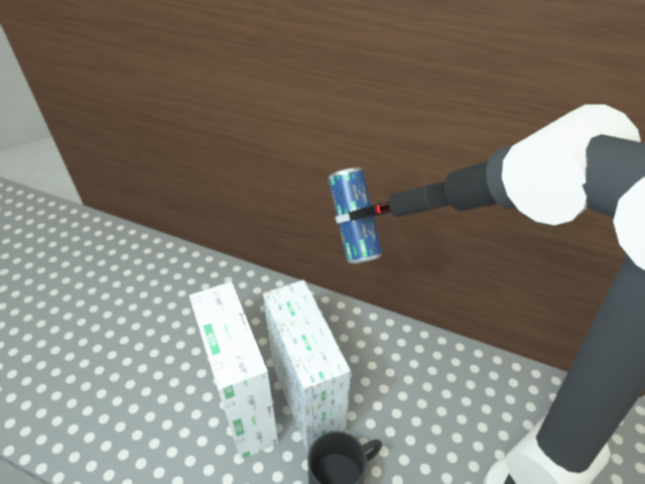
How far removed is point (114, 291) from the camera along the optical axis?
39.69 inches

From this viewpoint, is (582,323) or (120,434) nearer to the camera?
(120,434)

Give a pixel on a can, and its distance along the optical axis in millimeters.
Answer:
(360, 231), 715 millimeters

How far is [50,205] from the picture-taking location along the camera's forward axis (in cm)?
118.9

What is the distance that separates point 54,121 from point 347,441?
1289 mm

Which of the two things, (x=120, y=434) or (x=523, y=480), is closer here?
(x=523, y=480)

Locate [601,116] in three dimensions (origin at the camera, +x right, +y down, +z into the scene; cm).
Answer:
(25.0, -11.2, 44.8)

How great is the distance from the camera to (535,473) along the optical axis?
0.592 meters

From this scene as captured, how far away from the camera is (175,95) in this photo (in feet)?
3.962

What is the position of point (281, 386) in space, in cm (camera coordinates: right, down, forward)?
(-7.0, 24.9, 86.2)

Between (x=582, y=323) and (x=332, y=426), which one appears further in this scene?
(x=582, y=323)

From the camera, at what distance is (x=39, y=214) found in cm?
116.7

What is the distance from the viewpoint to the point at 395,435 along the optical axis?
0.807 m

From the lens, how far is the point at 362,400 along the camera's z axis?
2.780ft

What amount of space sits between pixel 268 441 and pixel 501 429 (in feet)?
1.235

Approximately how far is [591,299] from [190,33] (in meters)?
1.047

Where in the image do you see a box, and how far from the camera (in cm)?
[237, 368], 63.3 cm

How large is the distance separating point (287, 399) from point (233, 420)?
6.46 inches

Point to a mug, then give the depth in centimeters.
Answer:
[340,459], 77.6 centimeters

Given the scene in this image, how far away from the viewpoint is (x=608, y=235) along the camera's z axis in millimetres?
984
